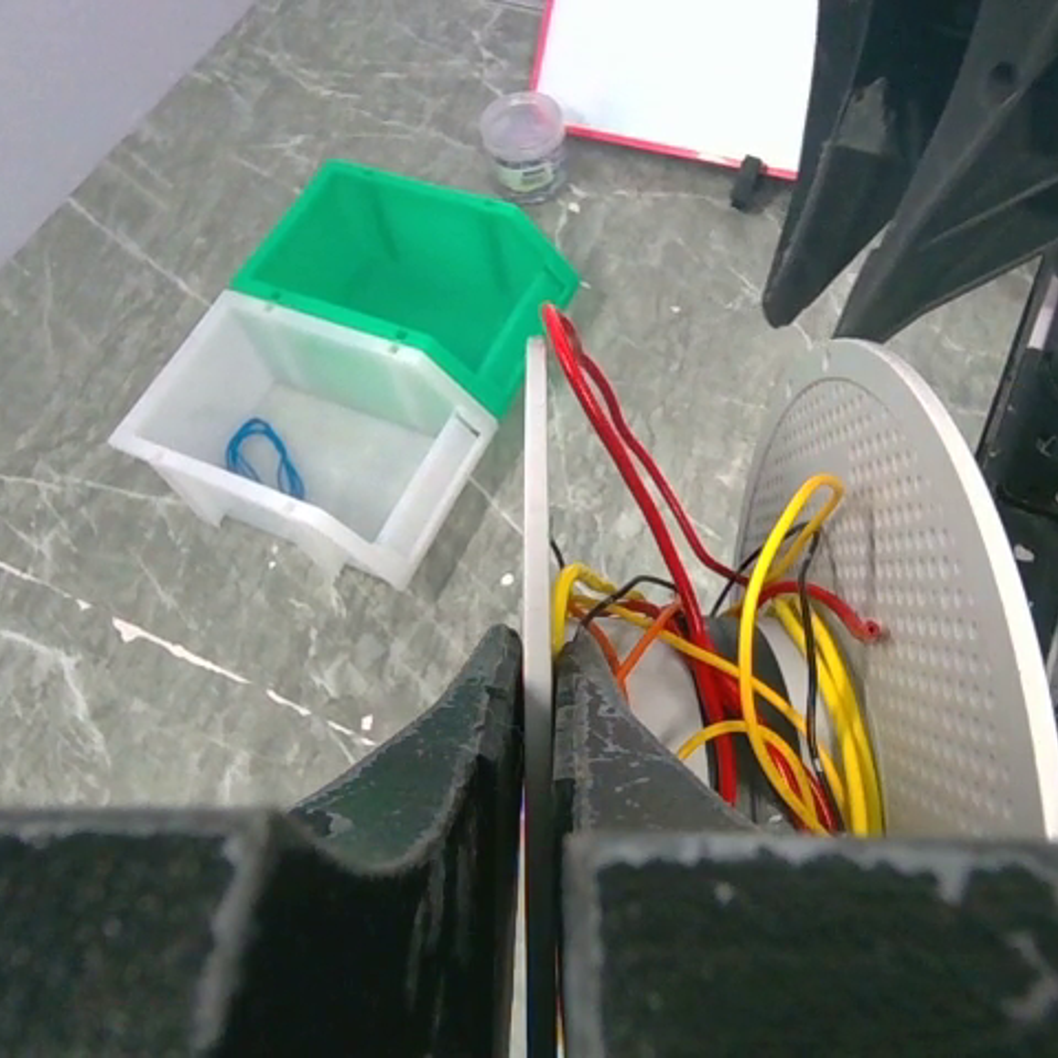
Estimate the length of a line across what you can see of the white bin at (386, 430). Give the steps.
Physical size ≈ 18.6 cm
Edge pixels: (174, 356), (445, 512)
Apparent size = √((445 - 174)² + (512 - 356)²) = 313 px
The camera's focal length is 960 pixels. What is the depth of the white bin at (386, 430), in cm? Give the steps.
Depth = focal length × physical size / apparent size = 960 × 18.6 / 313 = 57.0 cm
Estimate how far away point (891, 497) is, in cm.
16.6
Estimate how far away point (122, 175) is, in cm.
75.5
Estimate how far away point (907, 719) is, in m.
0.16
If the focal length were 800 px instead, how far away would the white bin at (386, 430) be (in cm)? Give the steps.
Depth = focal length × physical size / apparent size = 800 × 18.6 / 313 = 47.5 cm
